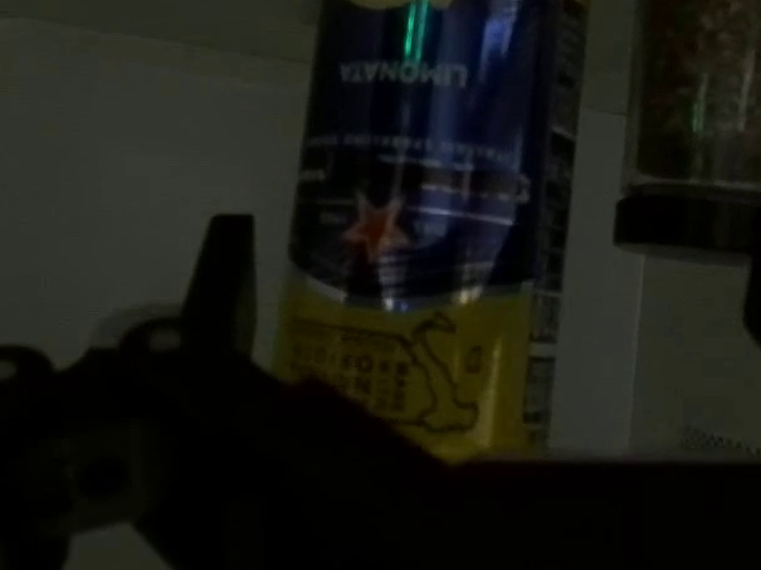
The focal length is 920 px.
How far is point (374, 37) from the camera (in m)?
0.177
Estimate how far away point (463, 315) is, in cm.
16.5
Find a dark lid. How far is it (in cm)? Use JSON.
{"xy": [701, 220], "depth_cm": 22.7}
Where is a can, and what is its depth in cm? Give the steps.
Location: (435, 96)
Endpoints: (309, 91), (575, 124)
Apparent size = sqrt((575 - 309)^2 + (124 - 91)^2) = 268 px
Actual size ≈ 5.4 cm
Distance from the camera = focal length * actual size / apparent size = 920 * 5.4 / 268 = 18.5 cm
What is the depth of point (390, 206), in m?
0.169
